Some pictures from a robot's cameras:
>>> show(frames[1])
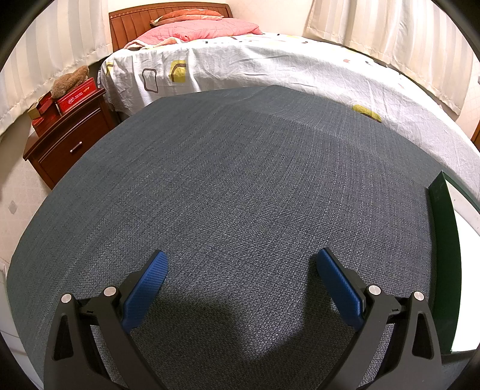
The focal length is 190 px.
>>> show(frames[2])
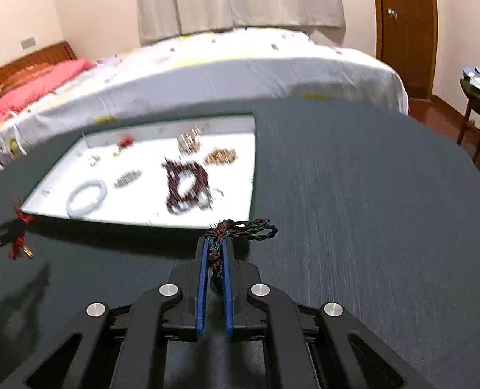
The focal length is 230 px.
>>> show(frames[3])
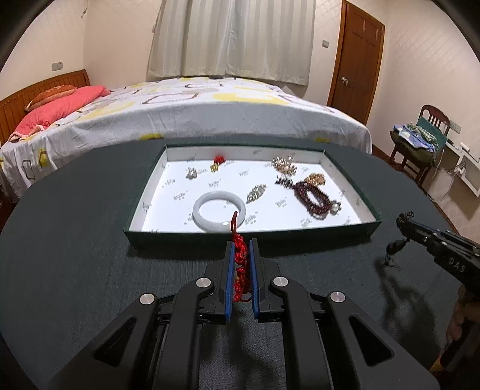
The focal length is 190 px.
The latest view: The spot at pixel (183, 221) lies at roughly 223 mm from the camera.
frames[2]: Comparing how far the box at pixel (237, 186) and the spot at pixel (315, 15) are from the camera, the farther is the spot at pixel (315, 15).
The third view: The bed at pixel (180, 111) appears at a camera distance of 477 mm.
